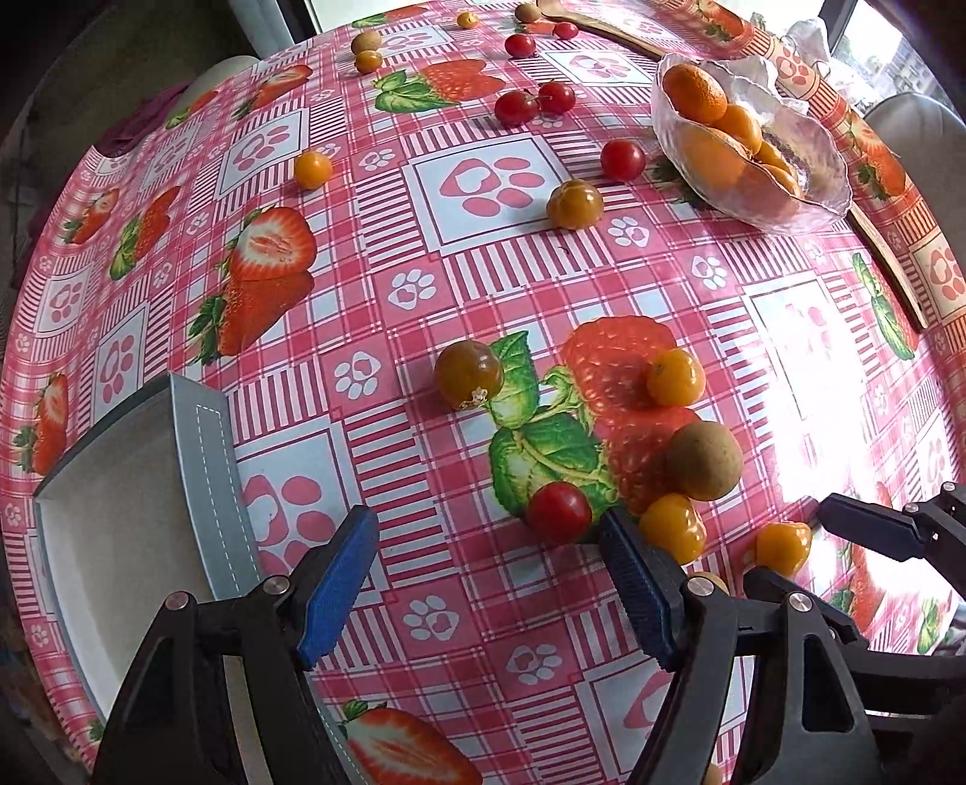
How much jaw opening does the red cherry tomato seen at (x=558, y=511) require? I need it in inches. Around 0.8 in, I'd say.
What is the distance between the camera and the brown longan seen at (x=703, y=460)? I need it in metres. Close to 0.102 m.
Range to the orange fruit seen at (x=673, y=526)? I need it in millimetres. 100 mm.
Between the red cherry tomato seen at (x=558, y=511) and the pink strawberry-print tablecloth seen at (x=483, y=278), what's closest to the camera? Going with the red cherry tomato.
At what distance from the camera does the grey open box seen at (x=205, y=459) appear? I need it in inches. 4.3 in from the camera.
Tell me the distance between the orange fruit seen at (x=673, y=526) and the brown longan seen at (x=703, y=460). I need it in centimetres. Approximately 2.3 cm.
